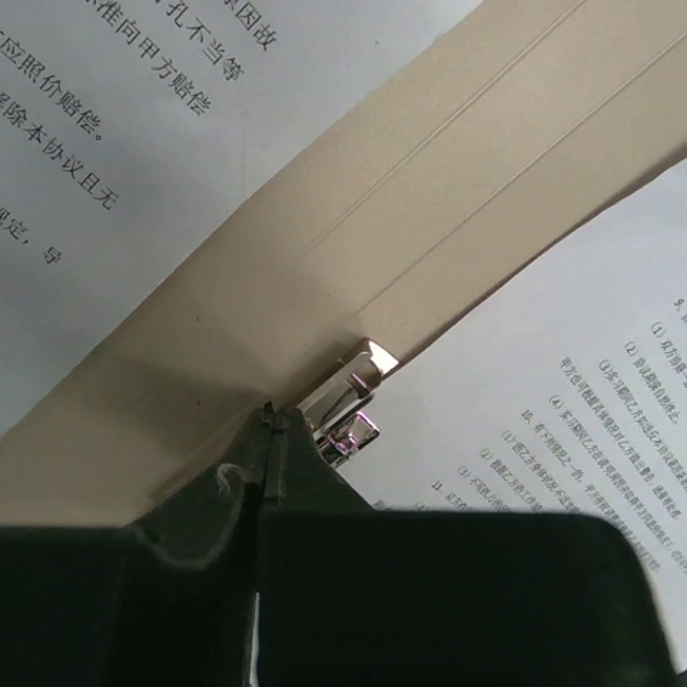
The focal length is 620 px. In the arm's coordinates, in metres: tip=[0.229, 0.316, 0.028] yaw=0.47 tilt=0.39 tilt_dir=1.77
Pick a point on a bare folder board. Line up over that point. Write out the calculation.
Bare folder board: at (568, 92)
Spot straight below the gripper: (269, 397)
Offset right in the picture ~ 0.065 m
Offset up in the picture ~ 0.072 m
Picture right, in the arm's axes = (cos(yaw), sin(yaw)) = (cos(0.47), sin(0.47)) = (0.892, 0.453)
Picture up, in the arm's axes = (-sin(yaw), cos(yaw)) = (-0.453, 0.892)
Move = offset right * picture right + offset up * picture up = 0.065 * (0.892, 0.453) + 0.072 * (-0.453, 0.892) = (0.025, 0.094) m
New position = tip + move = (0.229, 0.316) + (0.025, 0.094) = (0.254, 0.410) m
Distance to move = sqrt(0.025**2 + 0.094**2) = 0.097 m
Lined up before the move (within 0.02 m)? 0.097 >= 0.02, so no
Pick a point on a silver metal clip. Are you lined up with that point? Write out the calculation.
Silver metal clip: at (344, 430)
Spot straight below the gripper: (269, 397)
Offset right in the picture ~ 0.020 m
Offset up in the picture ~ -0.011 m
Picture right, in the arm's axes = (cos(yaw), sin(yaw)) = (cos(0.47), sin(0.47)) = (0.892, 0.453)
Picture up, in the arm's axes = (-sin(yaw), cos(yaw)) = (-0.453, 0.892)
Move = offset right * picture right + offset up * picture up = 0.020 * (0.892, 0.453) + (-0.011) * (-0.453, 0.892) = (0.023, -0.001) m
New position = tip + move = (0.229, 0.316) + (0.023, -0.001) = (0.252, 0.315) m
Distance to move = sqrt(0.023**2 + (-0.001)**2) = 0.023 m
Lined up (within 0.02 m)? 0.023 >= 0.02, so no
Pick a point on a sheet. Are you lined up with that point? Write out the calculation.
Sheet: at (631, 397)
Spot straight below the gripper: (269, 397)
Offset right in the picture ~ 0.104 m
Offset up in the picture ~ -0.009 m
Picture right, in the arm's axes = (cos(yaw), sin(yaw)) = (cos(0.47), sin(0.47)) = (0.892, 0.453)
Picture up, in the arm's axes = (-sin(yaw), cos(yaw)) = (-0.453, 0.892)
Move = offset right * picture right + offset up * picture up = 0.104 * (0.892, 0.453) + (-0.009) * (-0.453, 0.892) = (0.097, 0.039) m
New position = tip + move = (0.229, 0.316) + (0.097, 0.039) = (0.326, 0.355) m
Distance to move = sqrt(0.097**2 + 0.039**2) = 0.105 m
Lined up (within 0.02 m)? 0.105 >= 0.02, so no
